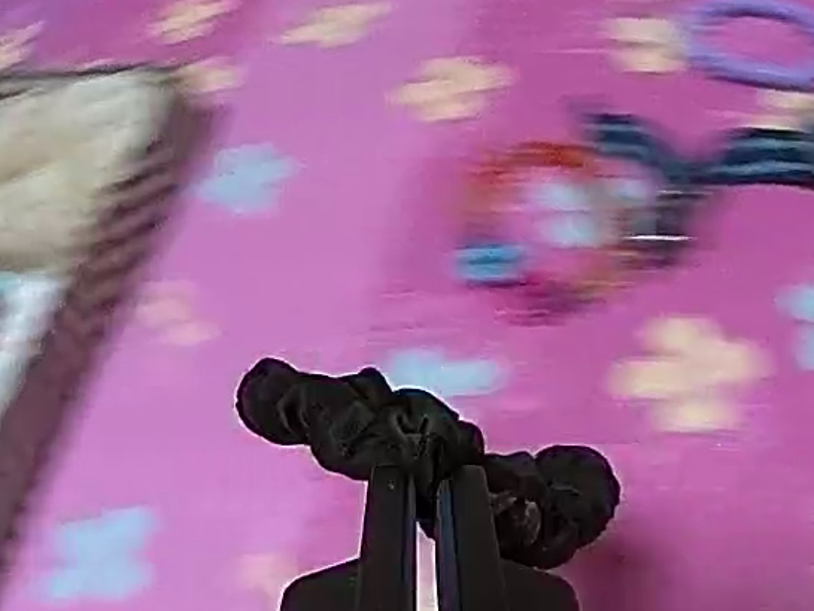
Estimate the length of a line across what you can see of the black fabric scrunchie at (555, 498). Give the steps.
Actual span ≈ 6.7 cm
Edge pixels: (238, 392), (606, 526)
Span in the image = √((606 − 238)² + (526 − 392)²) = 392 px
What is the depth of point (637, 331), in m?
0.29
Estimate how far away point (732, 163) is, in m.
0.32
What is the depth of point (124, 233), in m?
0.35
